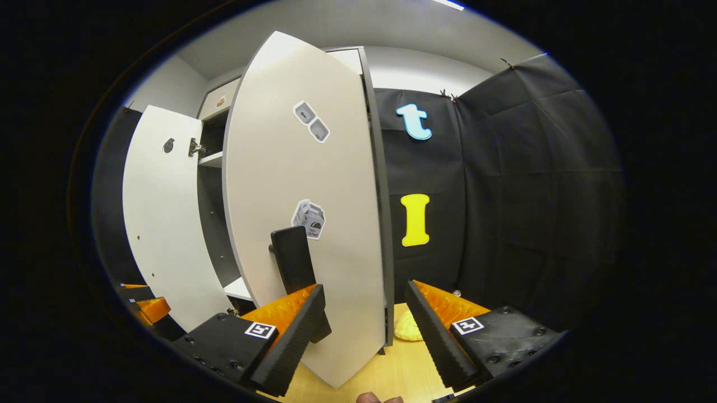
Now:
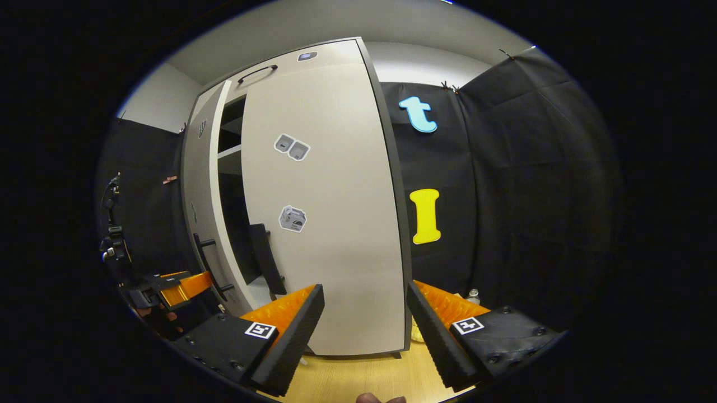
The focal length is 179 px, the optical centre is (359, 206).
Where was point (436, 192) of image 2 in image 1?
[426, 198]
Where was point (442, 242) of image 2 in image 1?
[430, 246]
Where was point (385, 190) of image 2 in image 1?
[371, 192]
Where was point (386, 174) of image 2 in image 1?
[373, 179]
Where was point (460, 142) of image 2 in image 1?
[453, 150]
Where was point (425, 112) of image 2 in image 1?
[422, 119]
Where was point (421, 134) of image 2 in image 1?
[415, 141]
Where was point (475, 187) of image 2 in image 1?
[466, 194]
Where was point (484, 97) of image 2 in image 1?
[480, 106]
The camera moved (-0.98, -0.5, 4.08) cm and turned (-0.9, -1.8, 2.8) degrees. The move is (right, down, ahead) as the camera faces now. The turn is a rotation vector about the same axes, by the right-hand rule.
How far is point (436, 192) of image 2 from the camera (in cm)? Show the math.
Match in image 1: (426, 198)
Lens distortion: small
Corrected for the turn = (426, 198) rotated by (0.9, 1.8, -2.8) degrees = (432, 192)
Shift in x = 432 - 436 = -4 px, too small to triangulate
Estimated depth ≈ 92.3 cm
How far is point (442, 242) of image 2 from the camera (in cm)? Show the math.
Match in image 1: (430, 246)
Lens distortion: too large to triangulate
Estimated depth ≈ 93.3 cm
